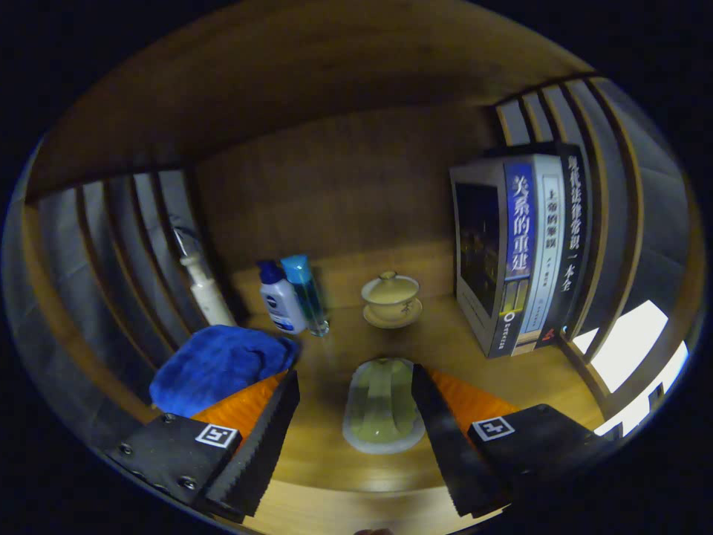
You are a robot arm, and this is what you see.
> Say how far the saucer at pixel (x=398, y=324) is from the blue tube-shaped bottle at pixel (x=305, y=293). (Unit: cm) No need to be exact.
15
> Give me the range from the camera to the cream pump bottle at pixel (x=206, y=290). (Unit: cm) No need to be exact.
36
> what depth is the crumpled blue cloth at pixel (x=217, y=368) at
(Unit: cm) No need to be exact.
23
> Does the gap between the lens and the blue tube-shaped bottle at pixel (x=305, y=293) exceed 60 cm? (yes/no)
No.
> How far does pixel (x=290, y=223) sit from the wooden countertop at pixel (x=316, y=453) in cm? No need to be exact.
39
